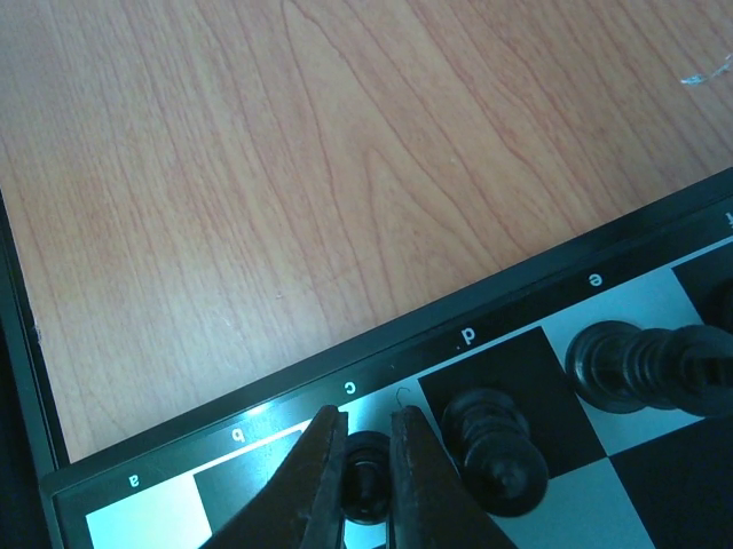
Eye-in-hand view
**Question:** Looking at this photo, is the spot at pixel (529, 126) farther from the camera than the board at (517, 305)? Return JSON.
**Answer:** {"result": true}

